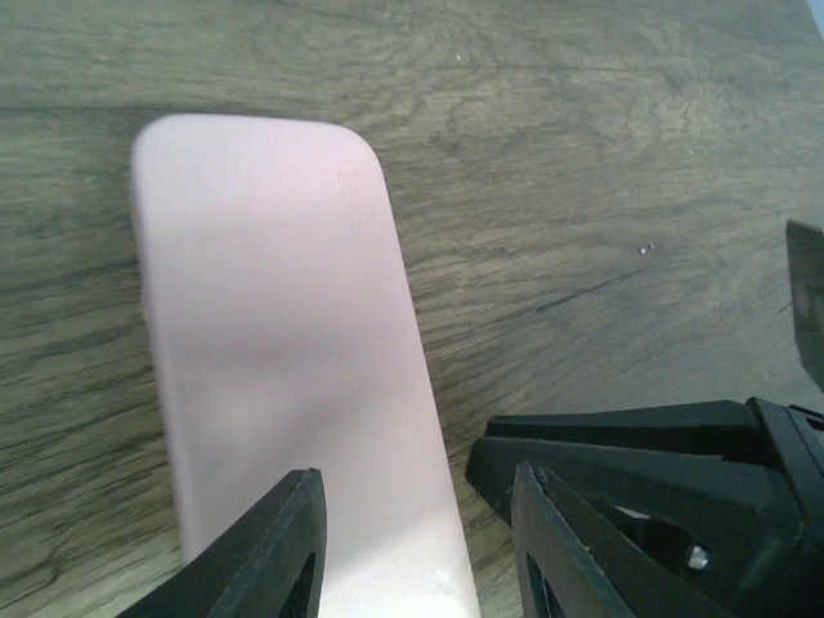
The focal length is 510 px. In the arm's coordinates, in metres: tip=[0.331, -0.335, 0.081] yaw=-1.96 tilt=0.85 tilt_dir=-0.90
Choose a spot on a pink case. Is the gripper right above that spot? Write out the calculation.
Pink case: pixel (290, 366)
Where the gripper would land: (346, 487)
Error right in the image ≈ -0.017 m
Error up in the image ≈ 0.030 m
Image right, in the arm's axes = (cos(yaw), sin(yaw)) = (cos(-1.96), sin(-1.96)) = (-0.379, -0.925)
Image up, in the arm's axes = (-sin(yaw), cos(yaw)) = (0.925, -0.379)
Move = error right × image right + error up × image up = -0.017 × (-0.379, -0.925) + 0.030 × (0.925, -0.379) = (0.034, 0.004) m
Target = tip + move = (0.331, -0.335) + (0.034, 0.004) = (0.365, -0.331) m
Length of the move = √(0.034² + 0.004²) = 0.034 m
Lined up (within 0.02 m)? 0.034 ≥ 0.02, so no
